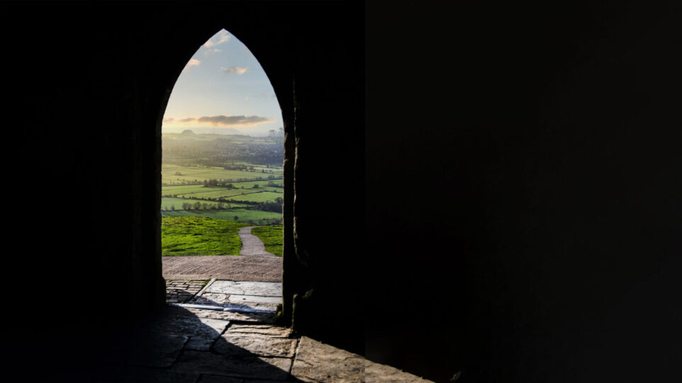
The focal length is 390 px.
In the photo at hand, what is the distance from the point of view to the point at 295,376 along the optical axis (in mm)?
3059

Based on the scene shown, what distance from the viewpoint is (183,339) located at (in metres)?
3.60

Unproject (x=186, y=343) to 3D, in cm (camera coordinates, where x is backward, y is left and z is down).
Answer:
(-353, 142, 139)

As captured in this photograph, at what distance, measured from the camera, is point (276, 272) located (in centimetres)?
617

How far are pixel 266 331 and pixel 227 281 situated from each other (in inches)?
76.3

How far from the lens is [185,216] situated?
47.3ft

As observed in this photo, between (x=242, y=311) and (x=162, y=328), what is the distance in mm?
821

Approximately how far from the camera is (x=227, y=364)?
126 inches

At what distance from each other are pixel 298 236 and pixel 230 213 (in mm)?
14552

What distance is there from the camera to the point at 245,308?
4.43 metres

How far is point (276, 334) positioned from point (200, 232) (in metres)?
7.96

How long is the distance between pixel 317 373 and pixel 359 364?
378mm

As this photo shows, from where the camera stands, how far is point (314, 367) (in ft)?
10.5

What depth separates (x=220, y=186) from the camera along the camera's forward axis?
69.1 feet

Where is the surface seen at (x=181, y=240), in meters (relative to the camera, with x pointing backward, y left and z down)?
(-9.49, 3.91, 1.20)

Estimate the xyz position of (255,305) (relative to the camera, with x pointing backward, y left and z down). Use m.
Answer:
(-4.58, 1.01, 1.35)

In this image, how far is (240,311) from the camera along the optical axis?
4.32 metres
